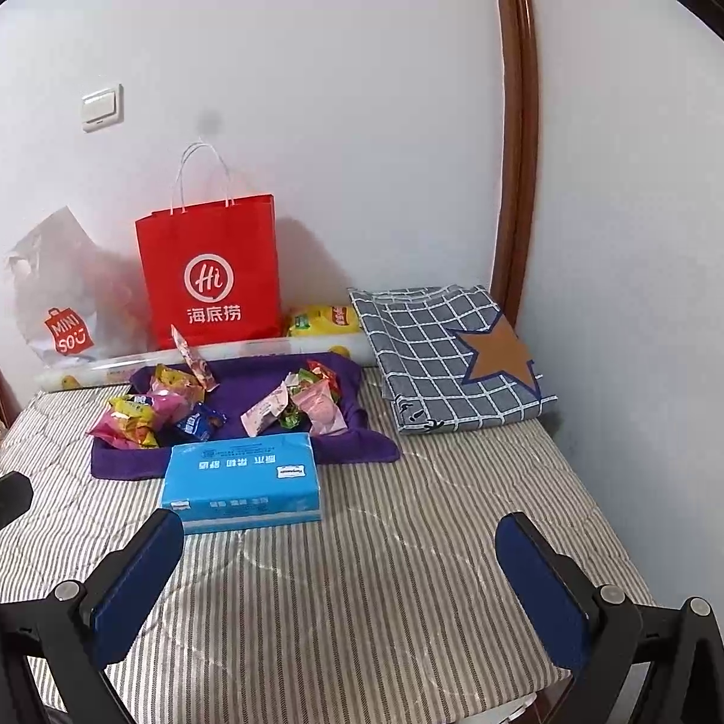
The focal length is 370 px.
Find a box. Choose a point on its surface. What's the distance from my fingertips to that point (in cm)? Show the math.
Where the fingertips would meet: at (343, 509), depth ≈ 12.9 cm
Box: at (244, 482), depth ≈ 33.9 cm
Forward = object depth − fingertip depth = 33.9 − 12.9 = 21.0 cm
Right of the fingertips ≈ -9.3 cm
Down from the fingertips ≈ 3.4 cm
Straight-line distance = √(forward² + right² + down²) = √(21.0² + (-9.3)² + 3.4²) = 23.2 cm
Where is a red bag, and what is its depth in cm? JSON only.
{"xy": [211, 269], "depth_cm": 54.0}
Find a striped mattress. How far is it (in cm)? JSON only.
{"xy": [373, 620], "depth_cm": 28.6}
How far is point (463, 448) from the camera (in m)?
0.464
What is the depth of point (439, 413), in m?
0.473
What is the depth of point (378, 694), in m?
0.230
